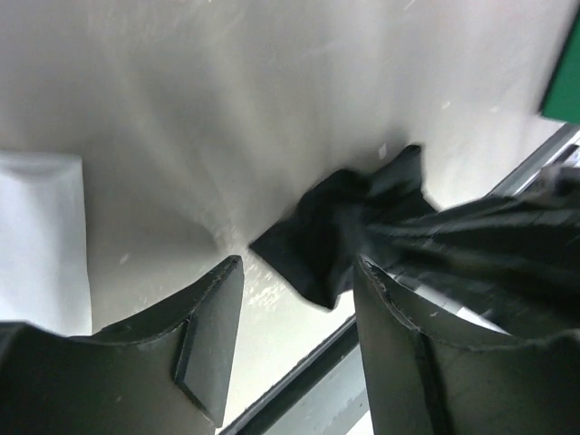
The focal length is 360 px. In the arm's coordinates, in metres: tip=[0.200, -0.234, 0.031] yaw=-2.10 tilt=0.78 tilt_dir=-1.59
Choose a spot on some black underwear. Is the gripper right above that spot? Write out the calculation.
Black underwear: pixel (317, 227)
Spot straight below the gripper: (269, 244)
Offset right in the picture ≈ 0.024 m
Offset up in the picture ≈ 0.003 m
Picture right, in the arm's axes = (cos(yaw), sin(yaw)) = (cos(-2.10), sin(-2.10)) = (-0.505, -0.863)
Picture up, in the arm's axes = (-sin(yaw), cos(yaw)) = (0.863, -0.505)
Move = offset right × picture right + offset up × picture up = 0.024 × (-0.505, -0.863) + 0.003 × (0.863, -0.505) = (-0.010, -0.022) m
New position = tip + move = (0.200, -0.234) + (-0.010, -0.022) = (0.190, -0.256) m
Length of the move = √((-0.010)² + (-0.022)²) = 0.024 m
Lined up (within 0.02 m)? 0.024 ≥ 0.02, so no
